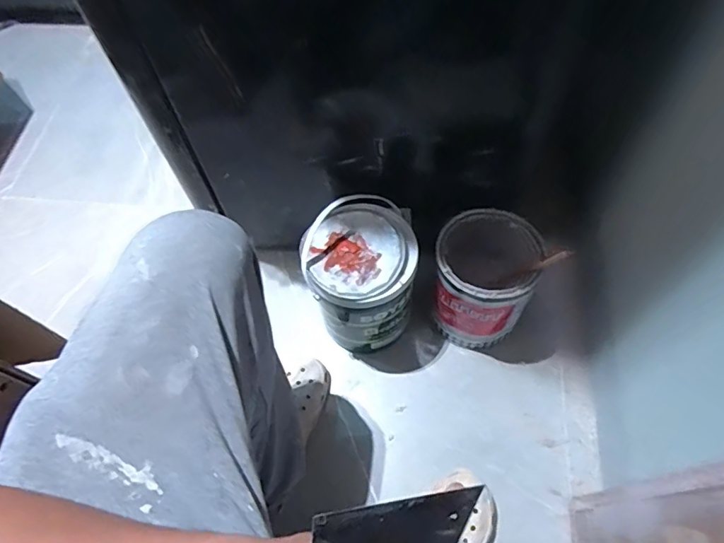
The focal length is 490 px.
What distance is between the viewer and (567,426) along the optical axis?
2.611 ft

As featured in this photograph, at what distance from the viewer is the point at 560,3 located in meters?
0.73

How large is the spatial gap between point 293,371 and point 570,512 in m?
0.48

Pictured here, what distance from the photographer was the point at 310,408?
79.2cm

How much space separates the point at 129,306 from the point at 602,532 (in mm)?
626

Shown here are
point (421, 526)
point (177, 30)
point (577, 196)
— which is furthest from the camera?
point (577, 196)

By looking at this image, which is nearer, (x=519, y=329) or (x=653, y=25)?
(x=653, y=25)

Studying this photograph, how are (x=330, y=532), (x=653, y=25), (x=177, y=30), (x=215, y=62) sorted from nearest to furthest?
(x=330, y=532)
(x=177, y=30)
(x=215, y=62)
(x=653, y=25)

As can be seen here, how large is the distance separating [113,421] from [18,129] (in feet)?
3.58

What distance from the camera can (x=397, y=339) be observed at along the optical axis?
0.88 metres

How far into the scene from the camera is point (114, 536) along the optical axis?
291 mm

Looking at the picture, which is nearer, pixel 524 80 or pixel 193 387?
pixel 193 387

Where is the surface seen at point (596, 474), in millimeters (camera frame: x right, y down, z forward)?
(360, 312, 754)

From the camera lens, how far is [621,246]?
2.717ft

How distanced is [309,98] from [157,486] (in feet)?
1.82

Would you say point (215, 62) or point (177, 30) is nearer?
point (177, 30)

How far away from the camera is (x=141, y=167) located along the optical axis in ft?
3.54

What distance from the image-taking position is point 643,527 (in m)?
0.53

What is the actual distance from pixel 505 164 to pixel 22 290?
3.463 feet

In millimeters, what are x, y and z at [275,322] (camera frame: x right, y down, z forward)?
(-159, 94, 901)

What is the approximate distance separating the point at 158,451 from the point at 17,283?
915mm

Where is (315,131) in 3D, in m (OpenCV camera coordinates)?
(-0.072, -0.218, 0.767)

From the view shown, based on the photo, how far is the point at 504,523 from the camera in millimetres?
746
